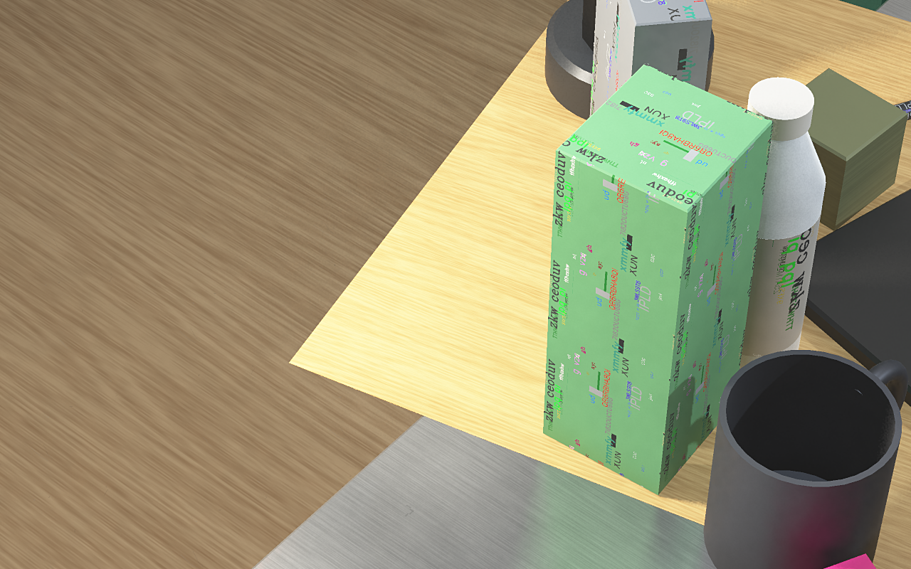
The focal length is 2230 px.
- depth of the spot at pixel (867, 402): 1020 mm
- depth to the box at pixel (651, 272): 976 mm
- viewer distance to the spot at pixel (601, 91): 1152 mm
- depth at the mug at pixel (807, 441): 1062 mm
